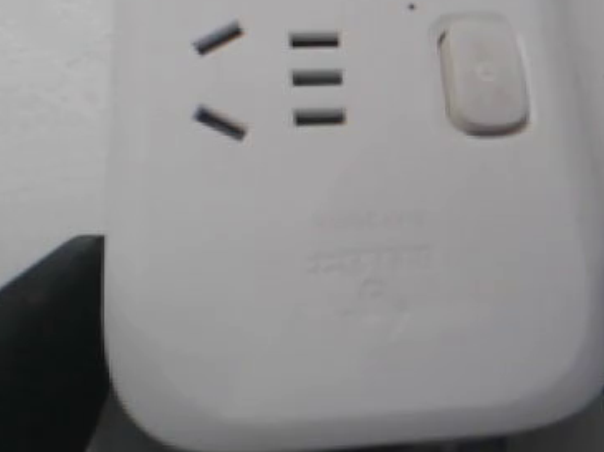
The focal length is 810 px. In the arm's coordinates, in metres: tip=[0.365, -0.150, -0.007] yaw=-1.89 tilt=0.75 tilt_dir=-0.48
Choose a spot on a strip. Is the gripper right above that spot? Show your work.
Strip: pixel (346, 166)
Spot straight below the gripper: (369, 327)
Offset right in the picture ≈ -0.005 m
Offset up in the picture ≈ 0.022 m
Picture right, in the arm's axes = (cos(yaw), sin(yaw)) = (cos(-1.89), sin(-1.89)) = (-0.314, -0.949)
Picture up, in the arm's axes = (-sin(yaw), cos(yaw)) = (0.949, -0.314)
Move = offset right × picture right + offset up × picture up = -0.005 × (-0.314, -0.949) + 0.022 × (0.949, -0.314) = (0.022, -0.002) m
New position = tip + move = (0.365, -0.150) + (0.022, -0.002) = (0.387, -0.152) m
Distance to move = √(0.022² + (-0.002)²) = 0.022 m
Lined up (within 0.02 m)? 0.022 ≥ 0.02, so no
